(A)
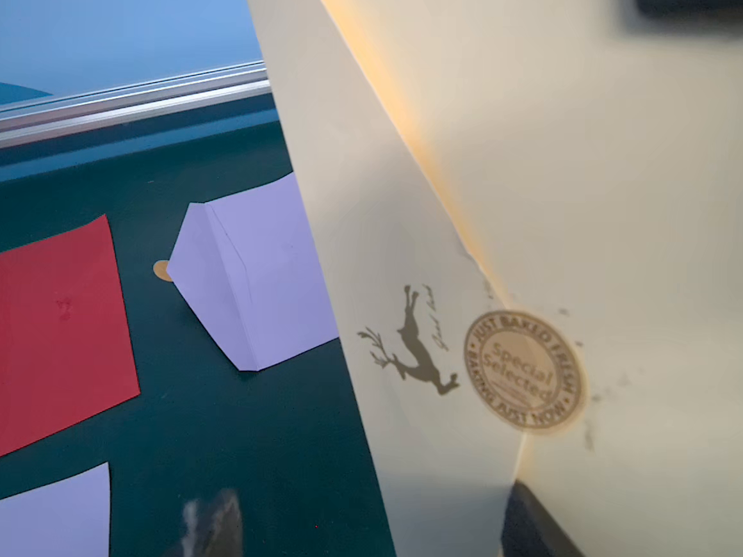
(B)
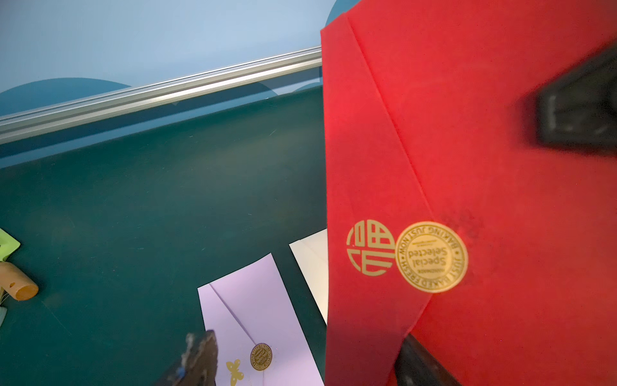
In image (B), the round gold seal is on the right.
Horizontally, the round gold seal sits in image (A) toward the right.
